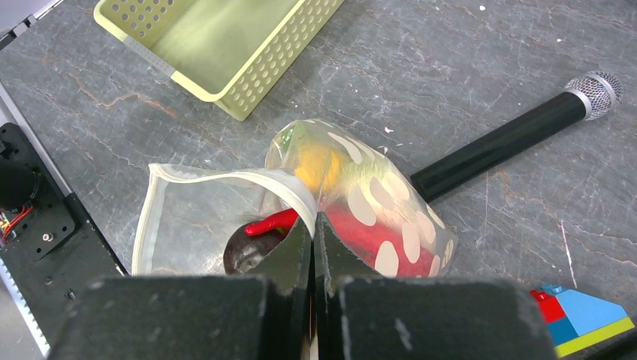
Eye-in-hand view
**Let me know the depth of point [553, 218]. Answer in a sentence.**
The depth at point [553, 218] is 13.6 inches.

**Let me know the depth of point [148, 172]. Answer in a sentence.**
The depth at point [148, 172] is 16.4 inches.

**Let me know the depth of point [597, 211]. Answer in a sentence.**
The depth at point [597, 211] is 13.4 inches.

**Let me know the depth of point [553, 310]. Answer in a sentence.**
The depth at point [553, 310] is 11.8 inches.

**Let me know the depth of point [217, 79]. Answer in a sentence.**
The depth at point [217, 79] is 16.8 inches.

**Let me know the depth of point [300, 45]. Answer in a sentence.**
The depth at point [300, 45] is 16.0 inches.

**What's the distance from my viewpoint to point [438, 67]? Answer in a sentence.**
In this image, the depth of point [438, 67] is roughly 15.7 inches.

